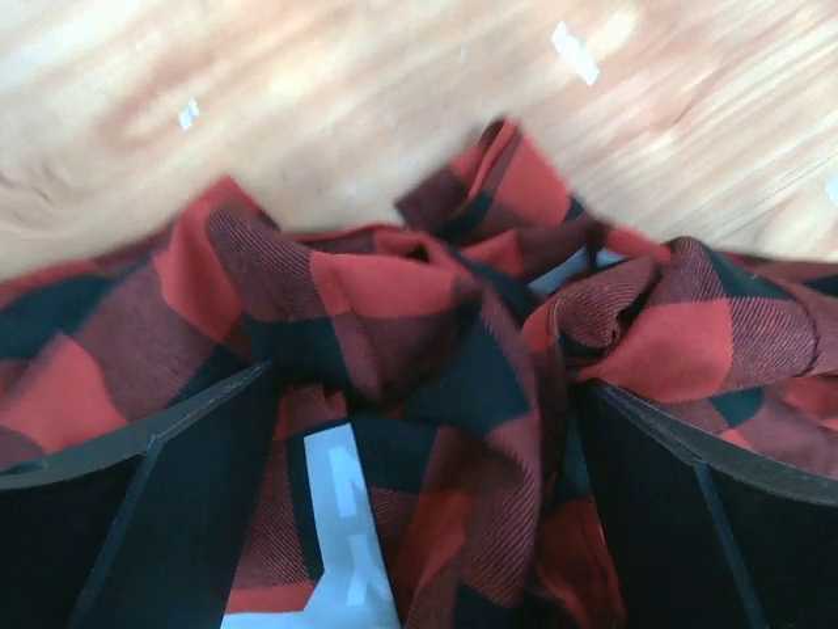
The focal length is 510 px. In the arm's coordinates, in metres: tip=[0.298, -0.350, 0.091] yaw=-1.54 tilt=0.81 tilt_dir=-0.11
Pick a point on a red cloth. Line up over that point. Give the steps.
Red cloth: at (414, 326)
Going straight down, the gripper lands at: (424, 382)
Error right in the image ≈ -0.004 m
Error up in the image ≈ 0.017 m
Image right, in the arm's axes = (cos(yaw), sin(yaw)) = (cos(-1.54), sin(-1.54)) = (0.031, -1.000)
Image up, in the arm's axes = (-sin(yaw), cos(yaw)) = (1.000, 0.031)
Move = error right · image right + error up · image up = -0.004 · (0.031, -1.000) + 0.017 · (1.000, 0.031) = (0.017, 0.005) m
New position = tip + move = (0.298, -0.350) + (0.017, 0.005) = (0.315, -0.345) m
Length of the move = √(0.017² + 0.005²) = 0.018 m
Lined up before the move (within 0.02 m)? 0.018 < 0.02, so yes
